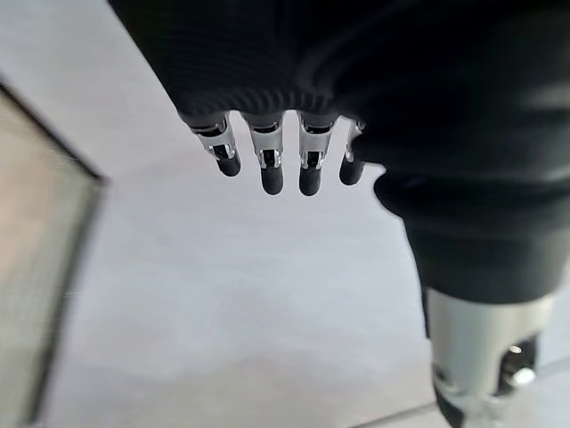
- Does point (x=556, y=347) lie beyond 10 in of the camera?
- yes
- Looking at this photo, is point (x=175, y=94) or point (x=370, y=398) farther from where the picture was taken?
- point (x=370, y=398)
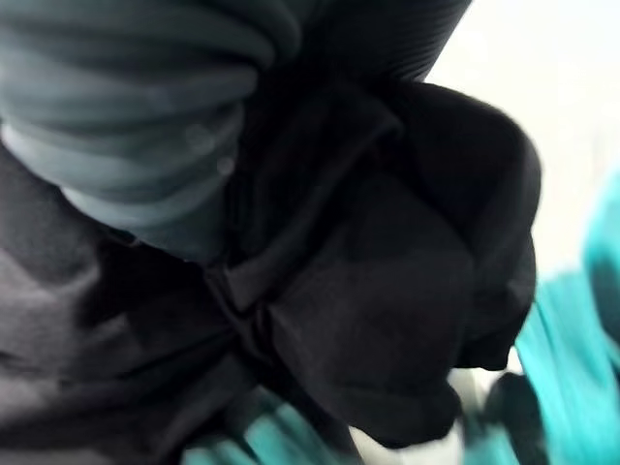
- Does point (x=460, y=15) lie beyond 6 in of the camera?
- no
